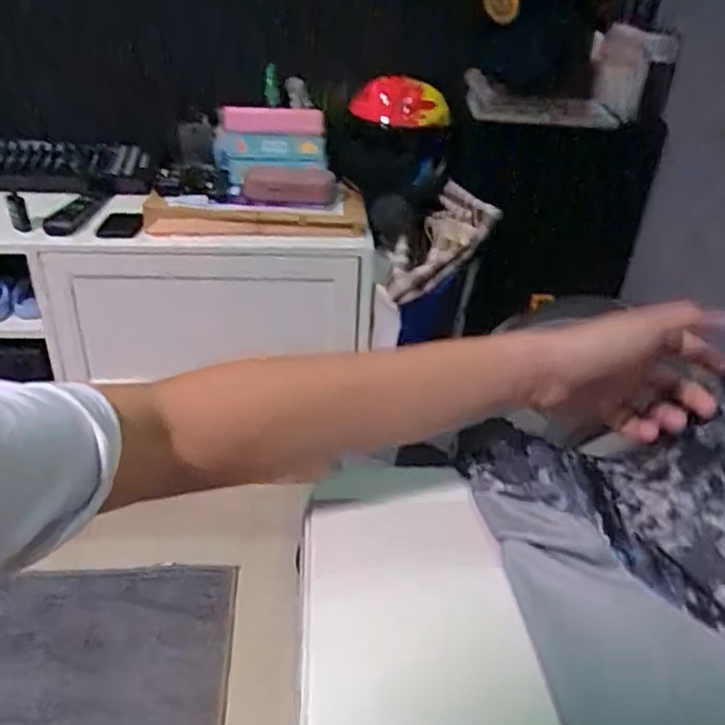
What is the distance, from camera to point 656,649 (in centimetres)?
39.6

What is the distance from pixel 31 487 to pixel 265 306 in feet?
2.941

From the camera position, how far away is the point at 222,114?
49.13 inches

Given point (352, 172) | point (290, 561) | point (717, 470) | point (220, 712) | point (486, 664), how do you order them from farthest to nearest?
1. point (290, 561)
2. point (352, 172)
3. point (220, 712)
4. point (717, 470)
5. point (486, 664)

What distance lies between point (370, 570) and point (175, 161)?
1.104 metres

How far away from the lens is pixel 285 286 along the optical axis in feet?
3.838

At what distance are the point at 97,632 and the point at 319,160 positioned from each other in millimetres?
942

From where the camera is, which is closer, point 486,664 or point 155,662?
point 486,664

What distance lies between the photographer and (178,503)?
1.444 metres

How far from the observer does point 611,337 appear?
424 mm

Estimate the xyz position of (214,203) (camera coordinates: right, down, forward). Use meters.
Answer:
(-0.257, -0.275, 1.151)

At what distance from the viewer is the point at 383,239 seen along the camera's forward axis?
1.248m

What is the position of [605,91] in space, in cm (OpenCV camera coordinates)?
(40.1, -44.8, 109.9)

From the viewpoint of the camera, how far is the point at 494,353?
434 mm

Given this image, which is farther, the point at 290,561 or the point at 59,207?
the point at 290,561

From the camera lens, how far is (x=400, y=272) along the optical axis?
1140 mm

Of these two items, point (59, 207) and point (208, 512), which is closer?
point (59, 207)

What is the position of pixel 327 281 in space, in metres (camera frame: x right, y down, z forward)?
(-0.062, -0.141, 1.164)

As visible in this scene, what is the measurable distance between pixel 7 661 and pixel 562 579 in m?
1.103

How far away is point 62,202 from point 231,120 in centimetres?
35.0

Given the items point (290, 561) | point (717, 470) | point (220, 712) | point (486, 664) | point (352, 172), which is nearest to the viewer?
point (486, 664)

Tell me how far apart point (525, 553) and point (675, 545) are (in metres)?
0.102

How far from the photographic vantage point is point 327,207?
3.775 feet
